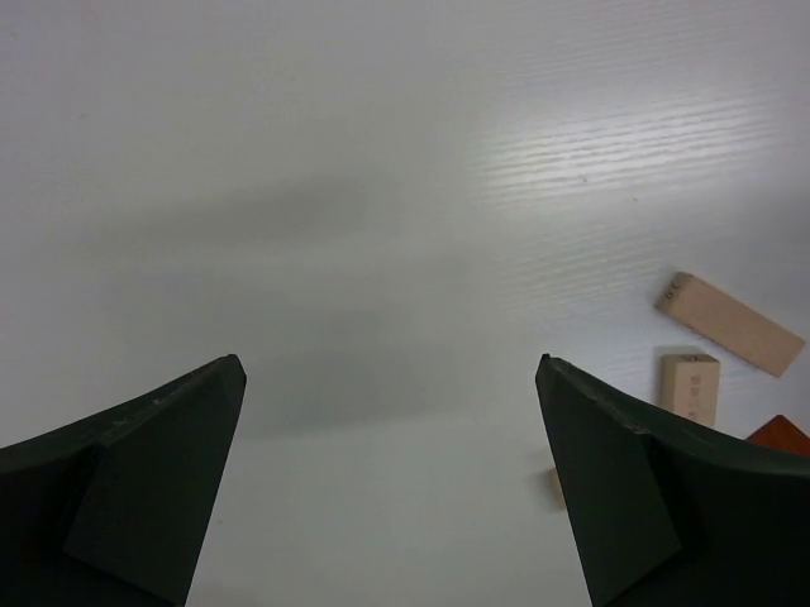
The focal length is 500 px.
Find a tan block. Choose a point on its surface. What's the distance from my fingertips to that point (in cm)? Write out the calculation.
Where the fingertips would meet: pixel (387, 366), depth ≈ 14.9 cm
Tan block: pixel (690, 300), depth ≈ 26.5 cm
Forward = object depth - fingertip depth = 26.5 - 14.9 = 11.6 cm
Right of the fingertips ≈ 15.8 cm
Down from the fingertips ≈ -2.1 cm
Total distance = √(forward² + right² + down²) = √(11.6² + 15.8² + (-2.1)²) = 19.7 cm
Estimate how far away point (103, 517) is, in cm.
8.2
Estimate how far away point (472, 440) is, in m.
0.299
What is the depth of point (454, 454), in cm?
30.2
